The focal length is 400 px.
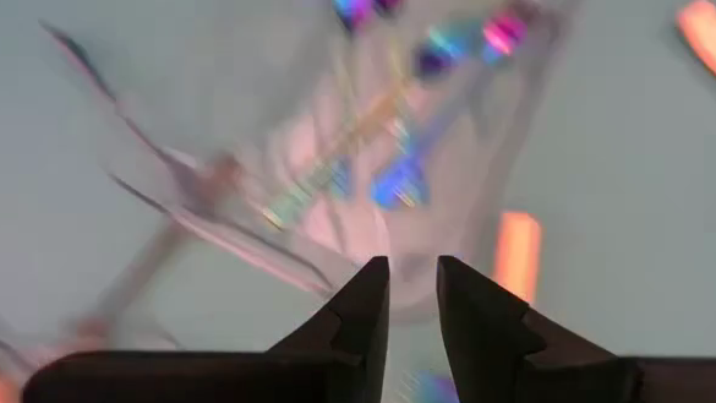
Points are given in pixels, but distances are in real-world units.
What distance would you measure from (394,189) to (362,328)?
194 millimetres

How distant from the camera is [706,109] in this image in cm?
24.1

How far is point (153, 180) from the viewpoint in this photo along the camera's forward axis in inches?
11.19

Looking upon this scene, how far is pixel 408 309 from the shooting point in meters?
0.243

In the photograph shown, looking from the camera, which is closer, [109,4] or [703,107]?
[703,107]

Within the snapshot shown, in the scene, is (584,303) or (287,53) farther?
(287,53)

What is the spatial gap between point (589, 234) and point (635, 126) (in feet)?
0.255

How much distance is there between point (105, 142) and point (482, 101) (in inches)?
10.65

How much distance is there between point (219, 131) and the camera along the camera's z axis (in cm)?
28.4

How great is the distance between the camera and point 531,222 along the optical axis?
23.3 cm

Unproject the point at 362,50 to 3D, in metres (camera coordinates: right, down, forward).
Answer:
(0.004, -0.106, 0.280)

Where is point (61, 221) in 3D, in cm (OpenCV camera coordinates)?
(-21.1, 1.4, 28.9)

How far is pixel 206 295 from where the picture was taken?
0.263 metres

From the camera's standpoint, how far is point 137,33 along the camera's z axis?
311mm

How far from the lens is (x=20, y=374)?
27.2cm

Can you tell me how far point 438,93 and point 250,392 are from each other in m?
0.252

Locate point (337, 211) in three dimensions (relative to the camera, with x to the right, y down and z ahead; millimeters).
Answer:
(-13, 6, 258)

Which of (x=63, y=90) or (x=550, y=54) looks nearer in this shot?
(x=550, y=54)

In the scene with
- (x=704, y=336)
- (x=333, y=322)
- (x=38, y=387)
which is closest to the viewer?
(x=38, y=387)

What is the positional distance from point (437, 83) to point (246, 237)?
0.163 meters

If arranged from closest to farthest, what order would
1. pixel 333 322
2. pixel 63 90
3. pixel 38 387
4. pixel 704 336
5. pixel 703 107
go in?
pixel 38 387 < pixel 333 322 < pixel 704 336 < pixel 703 107 < pixel 63 90

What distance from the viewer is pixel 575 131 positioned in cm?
25.0
